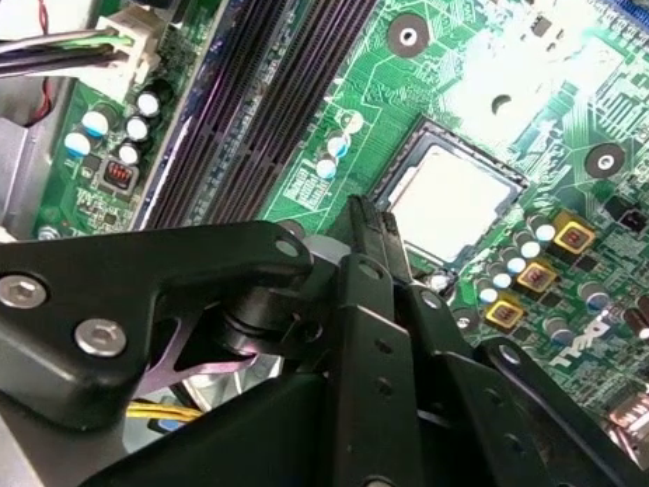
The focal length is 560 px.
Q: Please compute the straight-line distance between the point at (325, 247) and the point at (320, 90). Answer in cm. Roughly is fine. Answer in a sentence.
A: As the crow flies, the point at (325, 247) to the point at (320, 90) is 6 cm.
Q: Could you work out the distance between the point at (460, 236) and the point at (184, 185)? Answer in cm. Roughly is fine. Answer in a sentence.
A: In the real scene, the point at (460, 236) and the point at (184, 185) are separated by 9 cm, point to point.
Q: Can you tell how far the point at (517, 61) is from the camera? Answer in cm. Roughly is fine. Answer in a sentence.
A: The estimated depth of the point at (517, 61) from the camera is 16 cm.
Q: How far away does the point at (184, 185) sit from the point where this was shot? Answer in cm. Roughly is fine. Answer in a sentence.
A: The depth of the point at (184, 185) is 18 cm.
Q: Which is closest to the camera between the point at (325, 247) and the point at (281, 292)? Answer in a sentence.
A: Of the two, the point at (325, 247) and the point at (281, 292), the one nearest the camera is the point at (281, 292).
